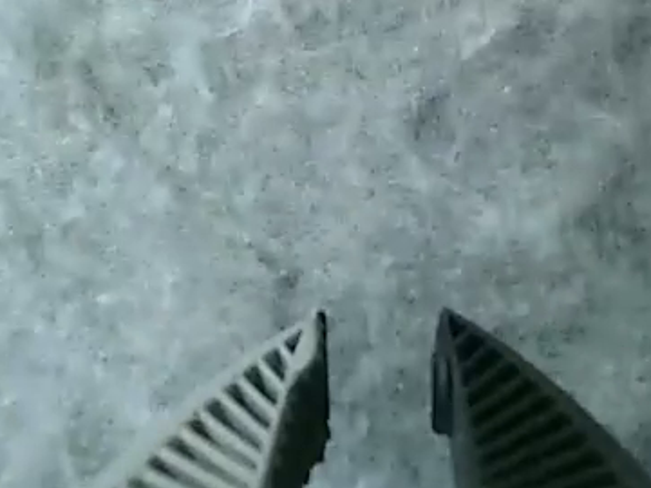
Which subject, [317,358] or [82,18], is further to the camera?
[82,18]

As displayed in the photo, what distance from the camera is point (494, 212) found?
0.147 m

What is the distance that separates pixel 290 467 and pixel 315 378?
1.8cm

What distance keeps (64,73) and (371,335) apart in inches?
3.17

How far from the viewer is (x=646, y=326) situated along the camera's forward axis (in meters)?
0.138

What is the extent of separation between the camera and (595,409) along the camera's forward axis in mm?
137

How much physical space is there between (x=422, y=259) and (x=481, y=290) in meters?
0.012

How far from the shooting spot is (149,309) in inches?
6.07

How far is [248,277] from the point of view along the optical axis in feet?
0.499

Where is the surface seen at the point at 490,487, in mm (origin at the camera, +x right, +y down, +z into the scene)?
(20, 29, 95)

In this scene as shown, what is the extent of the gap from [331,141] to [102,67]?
4.9 centimetres

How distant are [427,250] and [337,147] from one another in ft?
0.087

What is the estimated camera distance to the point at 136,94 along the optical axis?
0.539ft

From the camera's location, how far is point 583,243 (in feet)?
0.469

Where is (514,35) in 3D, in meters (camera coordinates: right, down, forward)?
(0.036, -0.040, 0.154)

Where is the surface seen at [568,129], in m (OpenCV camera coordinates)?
(0.045, -0.021, 0.148)

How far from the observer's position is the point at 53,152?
0.164 metres

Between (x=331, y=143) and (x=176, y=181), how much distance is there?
0.099 ft

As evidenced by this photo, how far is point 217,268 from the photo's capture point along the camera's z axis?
0.504ft
